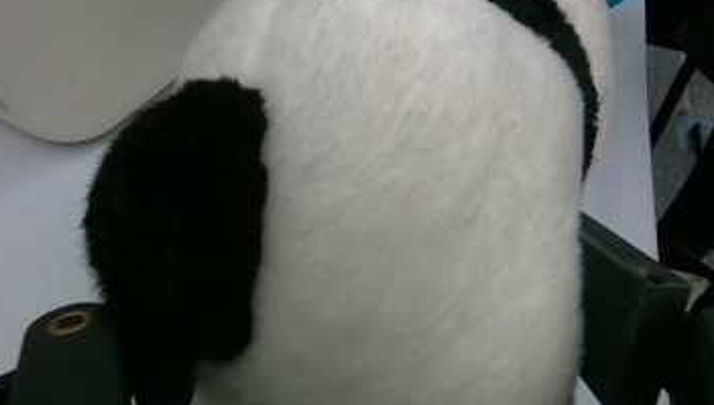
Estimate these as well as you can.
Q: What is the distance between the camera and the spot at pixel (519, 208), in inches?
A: 2.5 in
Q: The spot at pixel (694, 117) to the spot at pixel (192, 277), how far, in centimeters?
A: 169.5 cm
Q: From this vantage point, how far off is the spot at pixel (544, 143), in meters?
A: 0.065 m
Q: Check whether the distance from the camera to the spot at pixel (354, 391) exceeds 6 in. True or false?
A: False
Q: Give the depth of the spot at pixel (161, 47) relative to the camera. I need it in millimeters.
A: 251 mm
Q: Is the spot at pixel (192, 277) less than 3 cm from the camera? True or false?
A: False
